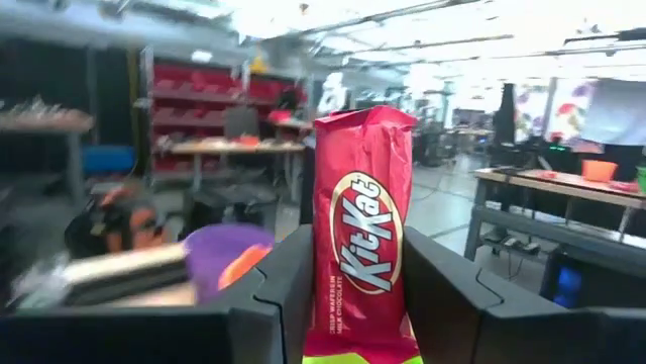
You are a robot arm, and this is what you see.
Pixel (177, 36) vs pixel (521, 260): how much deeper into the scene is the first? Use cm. 145 cm
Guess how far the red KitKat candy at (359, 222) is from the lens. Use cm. 10 cm
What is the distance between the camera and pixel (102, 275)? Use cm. 59 cm
